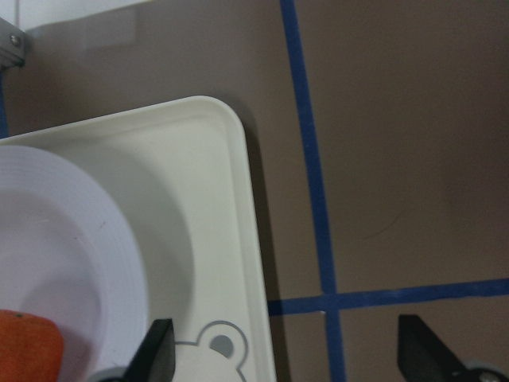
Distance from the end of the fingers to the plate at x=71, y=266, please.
18.3 cm
